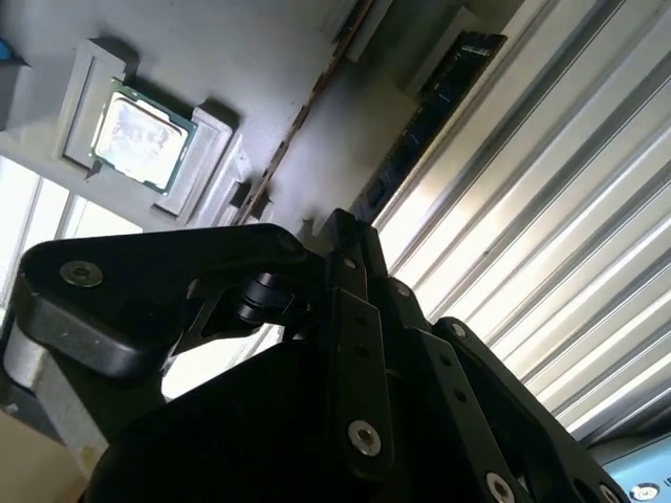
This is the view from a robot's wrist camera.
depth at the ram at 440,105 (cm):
14.5
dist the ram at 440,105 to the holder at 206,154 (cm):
10.1
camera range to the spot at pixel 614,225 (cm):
21.0
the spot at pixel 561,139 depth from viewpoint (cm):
19.0
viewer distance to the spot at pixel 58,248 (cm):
7.4
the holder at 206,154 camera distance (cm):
18.2
